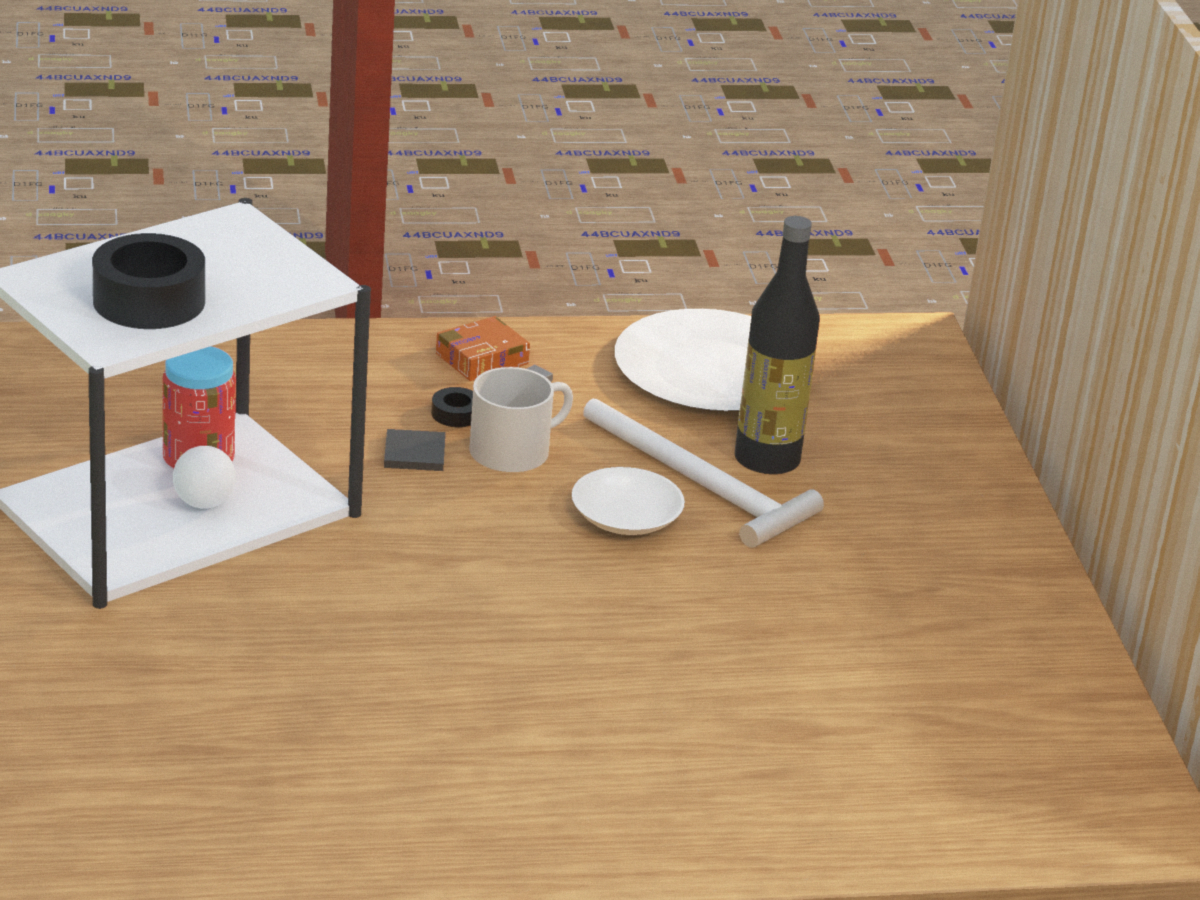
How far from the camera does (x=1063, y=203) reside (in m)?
3.27

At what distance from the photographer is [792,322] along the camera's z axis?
317.4 centimetres

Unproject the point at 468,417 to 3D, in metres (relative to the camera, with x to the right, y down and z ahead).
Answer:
(-0.149, -0.037, 3.303)

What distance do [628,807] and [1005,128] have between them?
111.7cm

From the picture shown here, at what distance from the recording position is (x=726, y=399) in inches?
133.52

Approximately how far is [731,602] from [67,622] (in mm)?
687

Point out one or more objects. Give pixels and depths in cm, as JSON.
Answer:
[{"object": "hammer", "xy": [711, 477], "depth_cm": 321.9}]

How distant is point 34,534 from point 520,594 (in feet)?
1.68

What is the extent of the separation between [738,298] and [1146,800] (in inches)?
91.06

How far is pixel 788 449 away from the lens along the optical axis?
10.702ft

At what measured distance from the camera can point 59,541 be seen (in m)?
3.03

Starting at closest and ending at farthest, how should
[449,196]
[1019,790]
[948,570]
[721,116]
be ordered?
[1019,790] < [948,570] < [449,196] < [721,116]

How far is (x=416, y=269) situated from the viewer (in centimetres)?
503.8

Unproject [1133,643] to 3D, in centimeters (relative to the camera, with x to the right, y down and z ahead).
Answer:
(56.5, 20.5, 307.8)

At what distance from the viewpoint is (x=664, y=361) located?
3.46 meters

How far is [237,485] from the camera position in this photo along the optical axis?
3.15m

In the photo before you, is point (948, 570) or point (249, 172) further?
point (249, 172)

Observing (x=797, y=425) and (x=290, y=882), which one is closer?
(x=290, y=882)
